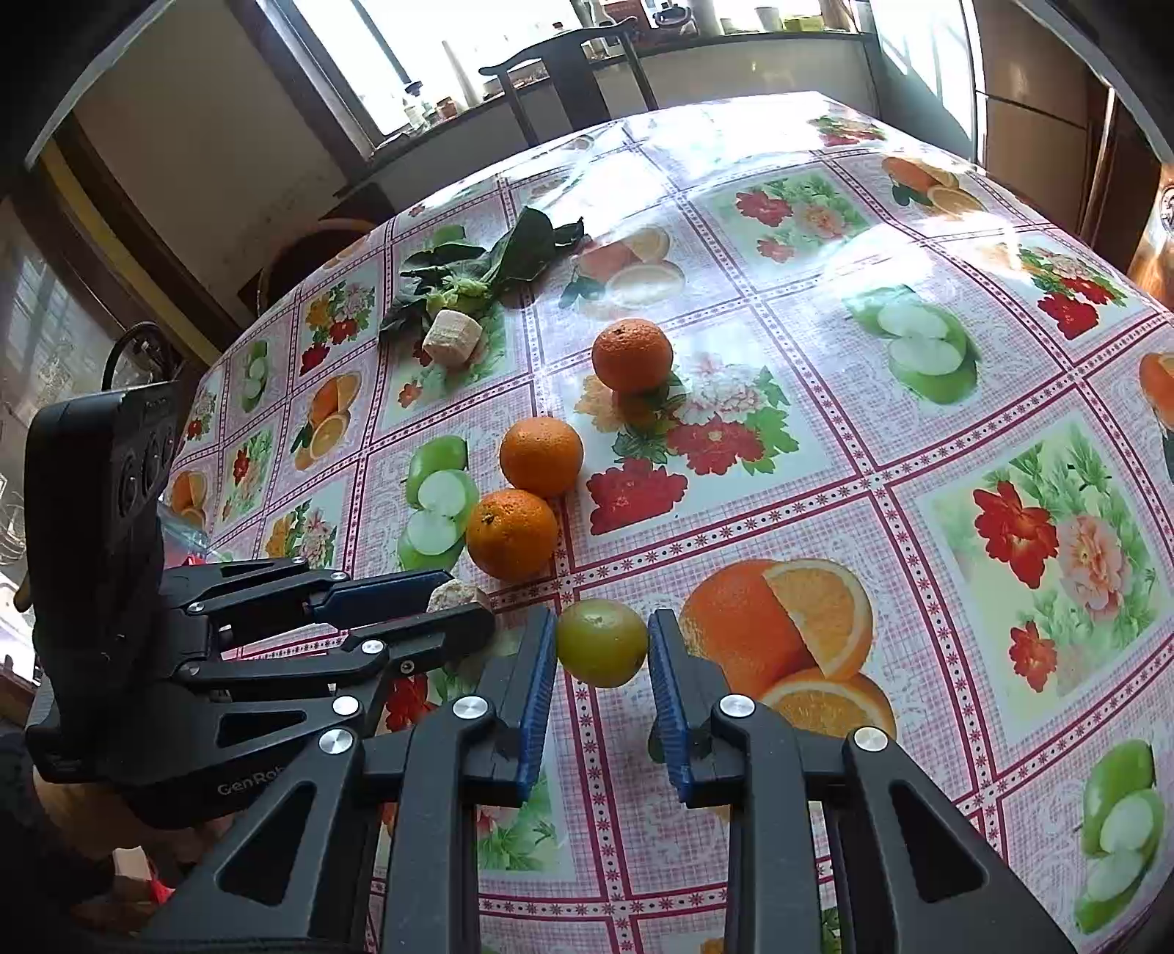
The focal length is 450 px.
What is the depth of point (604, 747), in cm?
13.6
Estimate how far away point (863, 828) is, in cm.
4.7
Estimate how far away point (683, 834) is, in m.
0.11
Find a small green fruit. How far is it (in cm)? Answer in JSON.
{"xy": [602, 643], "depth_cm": 11.5}
